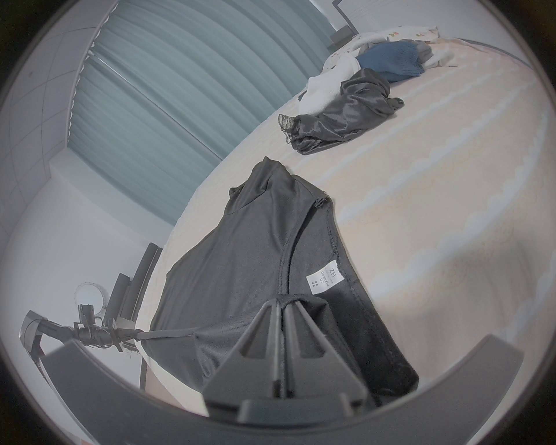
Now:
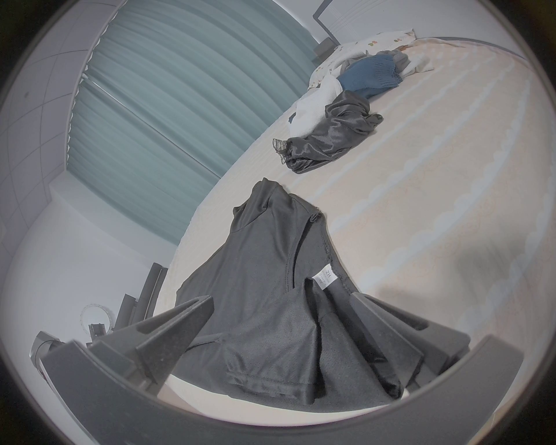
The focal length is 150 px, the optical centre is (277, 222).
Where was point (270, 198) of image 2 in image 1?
[269, 178]
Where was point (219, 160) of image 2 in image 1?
[223, 142]
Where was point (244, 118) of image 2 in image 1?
[252, 100]
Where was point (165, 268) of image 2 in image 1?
[160, 249]
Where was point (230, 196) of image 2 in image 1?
[230, 177]
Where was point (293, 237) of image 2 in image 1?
[292, 224]
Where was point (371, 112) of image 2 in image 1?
[391, 96]
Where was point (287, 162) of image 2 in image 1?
[292, 141]
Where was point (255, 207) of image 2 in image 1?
[253, 188]
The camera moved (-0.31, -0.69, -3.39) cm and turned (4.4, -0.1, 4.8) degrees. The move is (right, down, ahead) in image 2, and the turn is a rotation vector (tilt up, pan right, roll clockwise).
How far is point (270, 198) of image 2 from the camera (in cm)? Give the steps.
Match in image 1: (269, 178)
Lens distortion: small
With the camera's turn undone = (269, 178) rotated by (-4.4, 0.1, -4.8) degrees = (266, 191)
Disparity in y = 191 − 198 = -7 px, too small to triangulate
Depth by eye ≈ 29.7 cm
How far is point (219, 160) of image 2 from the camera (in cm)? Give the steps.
Match in image 1: (223, 142)
Lens distortion: too large to triangulate
Depth by eye ≈ 153.2 cm
